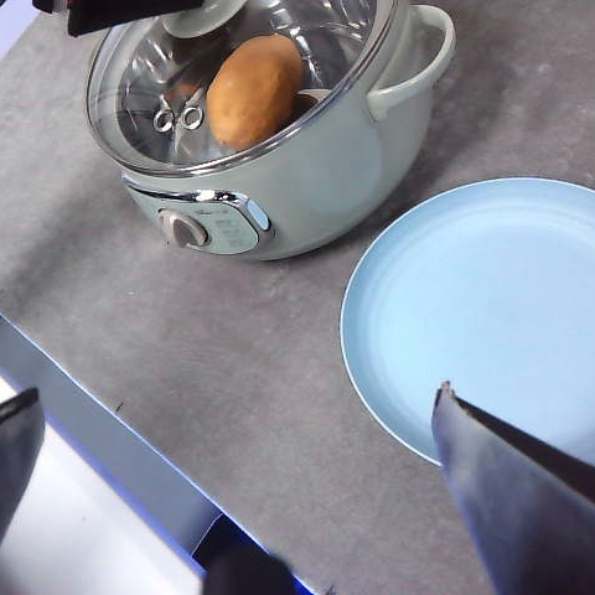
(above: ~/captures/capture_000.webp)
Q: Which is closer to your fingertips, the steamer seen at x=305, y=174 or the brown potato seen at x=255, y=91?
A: The steamer is the nearer one.
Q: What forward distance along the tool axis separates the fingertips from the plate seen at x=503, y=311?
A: Estimated 22.1 cm.
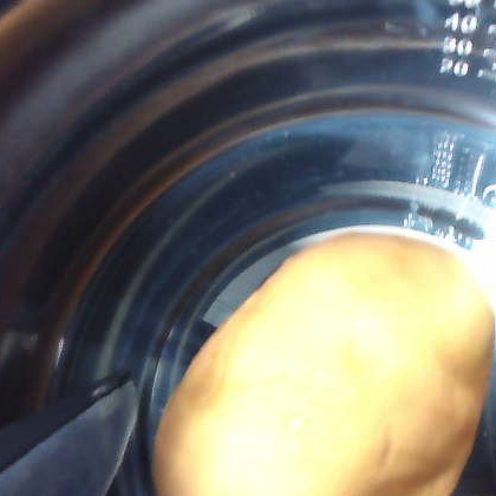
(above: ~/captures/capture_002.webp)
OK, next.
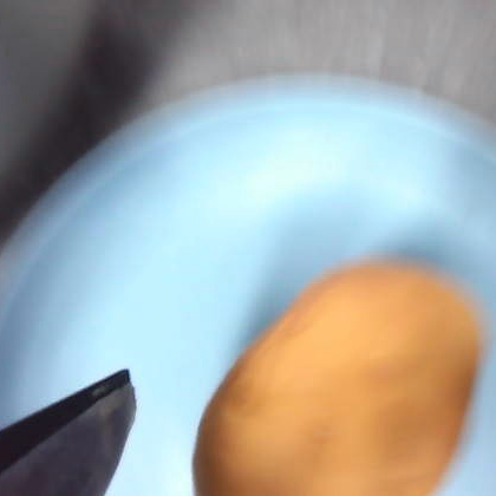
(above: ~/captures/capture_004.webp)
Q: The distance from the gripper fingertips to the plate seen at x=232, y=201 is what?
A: 7.8 cm, roughly.
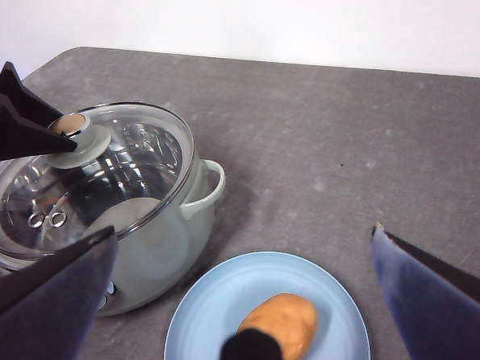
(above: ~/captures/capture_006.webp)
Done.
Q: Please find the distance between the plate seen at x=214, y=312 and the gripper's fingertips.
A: Around 30.6 cm to the plate seen at x=214, y=312.
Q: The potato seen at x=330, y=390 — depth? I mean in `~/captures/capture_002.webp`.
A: Roughly 8.8 cm.
